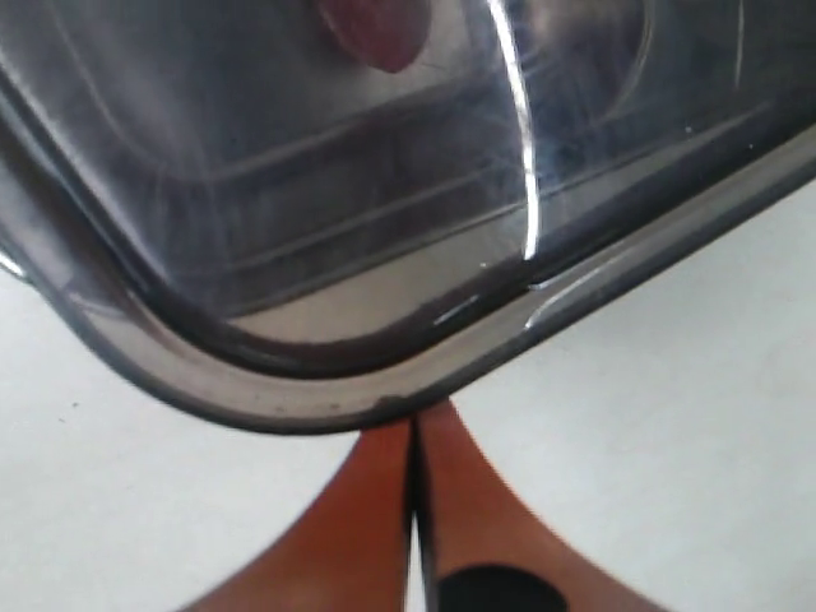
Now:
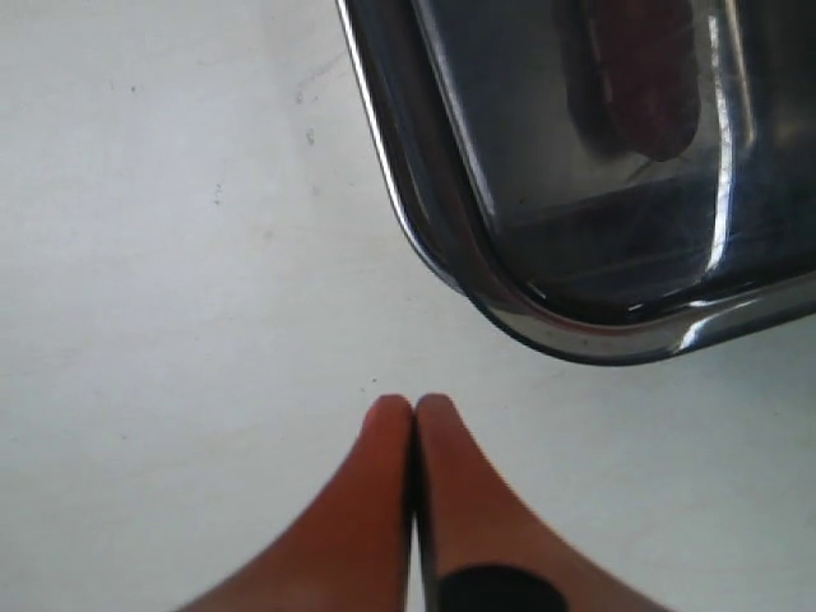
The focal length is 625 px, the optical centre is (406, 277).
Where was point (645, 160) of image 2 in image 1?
[384, 73]
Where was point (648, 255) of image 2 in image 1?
[406, 194]
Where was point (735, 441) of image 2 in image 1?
[526, 386]
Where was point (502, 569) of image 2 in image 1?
on the gripper
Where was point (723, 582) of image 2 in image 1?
hidden
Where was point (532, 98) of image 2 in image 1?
out of view
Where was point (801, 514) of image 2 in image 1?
[599, 445]
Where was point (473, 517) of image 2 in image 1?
on the gripper
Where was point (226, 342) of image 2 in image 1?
out of view
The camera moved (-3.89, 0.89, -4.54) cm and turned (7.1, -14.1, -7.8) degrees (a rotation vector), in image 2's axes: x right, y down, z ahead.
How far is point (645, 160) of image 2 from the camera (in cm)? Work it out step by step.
Same point in image 1: (384, 73)
Lens distortion: small
With the camera's turn undone = (384, 73) rotated by (-7.1, 14.1, 7.8) degrees = (561, 161)
Disparity in x = 561 - 645 = -84 px
Pixels from centre = 561 - 406 = 155 px
Depth = (focal length * move right - pixels from centre * move ahead) / disparity = (625 * (-3.89) - 155 * (-4.54)) / (-84) = (-2431.25 - (-703.7)) / (-84) = -1727.55 / (-84) = 20.6 cm
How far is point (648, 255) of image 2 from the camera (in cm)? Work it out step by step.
Same point in image 1: (406, 194)
Lens distortion: small
With the camera's turn undone = (406, 194) rotated by (-7.1, 14.1, 7.8) degrees = (568, 282)
Disparity in x = 568 - 648 = -80 px
Pixels from centre = 568 - 406 = 162 px
Depth = (focal length * move right - pixels from centre * move ahead) / disparity = (625 * (-3.89) - 162 * (-4.54)) / (-80) = (-2431.25 - (-735.48)) / (-80) = -1695.77 / (-80) = 21.2 cm
